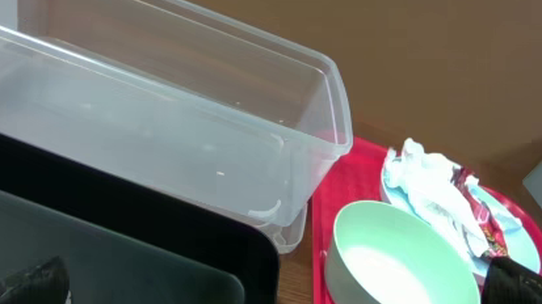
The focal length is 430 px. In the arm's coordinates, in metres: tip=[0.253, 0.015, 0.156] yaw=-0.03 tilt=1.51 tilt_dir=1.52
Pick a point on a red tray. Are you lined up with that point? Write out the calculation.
Red tray: at (351, 185)
Going straight down, the gripper lands: below the image
Offset right in the image ~ 0.147 m
Offset up in the image ~ 0.305 m
Image right, in the arm's axes = (cos(yaw), sin(yaw)) = (cos(-0.03), sin(-0.03)) = (1.000, -0.030)
Image up, in the arm's axes = (-sin(yaw), cos(yaw)) = (0.030, 1.000)
Move = offset right * image right + offset up * image up = 0.147 * (1.000, -0.030) + 0.305 * (0.030, 1.000) = (0.156, 0.301) m
New position = tip + move = (0.253, 0.015) + (0.156, 0.301) = (0.409, 0.316) m
Length of the move = sqrt(0.156**2 + 0.301**2) = 0.339 m
Lined up (within 0.02 m)? 0.339 >= 0.02, so no
